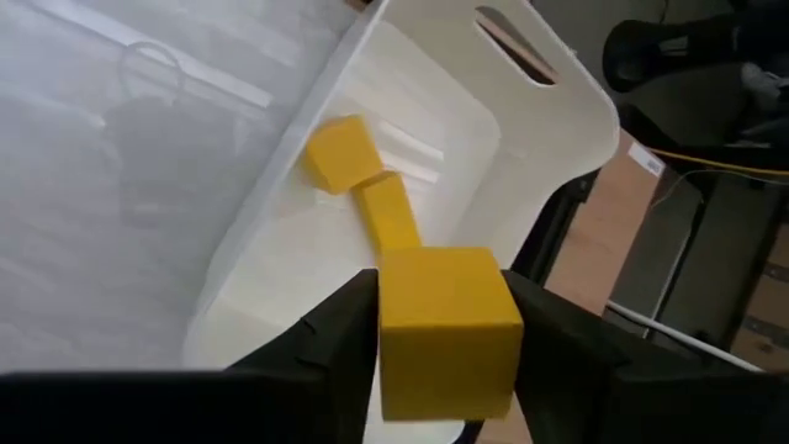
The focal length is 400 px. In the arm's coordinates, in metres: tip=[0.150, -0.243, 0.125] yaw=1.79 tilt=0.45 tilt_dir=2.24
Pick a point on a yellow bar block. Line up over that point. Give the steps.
Yellow bar block: at (450, 316)
Where the gripper would land: (433, 289)
Offset right in the image: about -0.009 m (measured parallel to the ground, though from here the point appears right of the landing spot)
Offset up in the image: about 0.003 m
Image right, in the arm's axes = (cos(yaw), sin(yaw)) = (cos(1.79), sin(1.79)) = (-0.217, 0.976)
Image up, in the arm's axes = (-sin(yaw), cos(yaw)) = (-0.976, -0.217)
Move = offset right * image right + offset up * image up = -0.009 * (-0.217, 0.976) + 0.003 * (-0.976, -0.217) = (-0.001, -0.009) m
Target = tip + move = (0.150, -0.243) + (-0.001, -0.009) = (0.149, -0.252) m
Distance to move = sqrt((-0.001)^2 + (-0.009)^2) = 0.009 m
Lined up already (within 0.02 m)? 0.009 < 0.02, so yes
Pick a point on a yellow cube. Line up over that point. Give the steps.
Yellow cube: at (382, 197)
Where the gripper would land: (433, 289)
Offset right in the image: about 0.031 m (measured parallel to the ground, though from here the point appears left of the landing spot)
Offset up in the image: about 0.011 m
Image right, in the arm's axes = (cos(yaw), sin(yaw)) = (cos(1.79), sin(1.79)) = (-0.217, 0.976)
Image up, in the arm's axes = (-sin(yaw), cos(yaw)) = (-0.976, -0.217)
Move = offset right * image right + offset up * image up = 0.031 * (-0.217, 0.976) + 0.011 * (-0.976, -0.217) = (-0.017, 0.028) m
Target = tip + move = (0.150, -0.243) + (-0.017, 0.028) = (0.133, -0.215) m
Distance to move = sqrt((-0.017)^2 + 0.028^2) = 0.033 m
Lined up already (within 0.02 m)? 0.033 >= 0.02, so no
